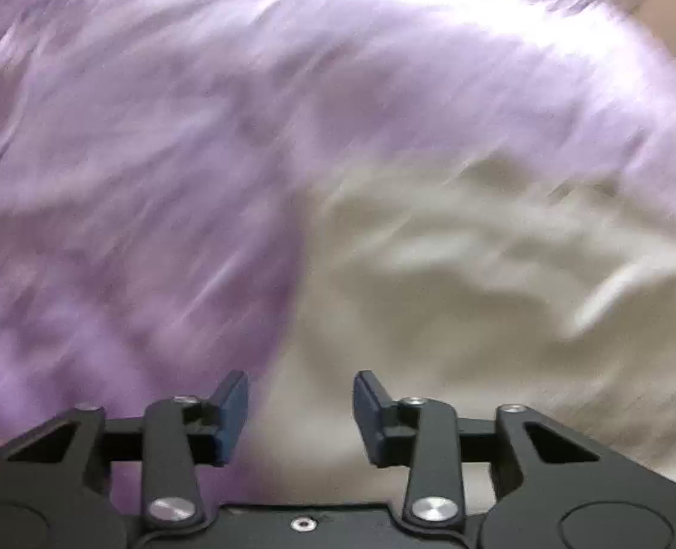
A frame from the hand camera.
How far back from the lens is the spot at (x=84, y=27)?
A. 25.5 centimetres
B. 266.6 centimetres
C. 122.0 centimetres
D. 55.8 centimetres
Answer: D
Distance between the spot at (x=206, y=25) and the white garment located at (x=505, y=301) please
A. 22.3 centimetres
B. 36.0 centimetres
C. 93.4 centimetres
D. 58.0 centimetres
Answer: D
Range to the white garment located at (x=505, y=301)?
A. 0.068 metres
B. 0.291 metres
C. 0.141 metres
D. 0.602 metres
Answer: B
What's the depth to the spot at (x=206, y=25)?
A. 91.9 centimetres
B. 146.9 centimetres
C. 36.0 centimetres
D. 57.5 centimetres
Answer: D
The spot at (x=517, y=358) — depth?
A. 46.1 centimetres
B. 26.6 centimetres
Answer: B
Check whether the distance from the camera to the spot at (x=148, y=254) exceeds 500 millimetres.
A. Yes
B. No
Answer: B
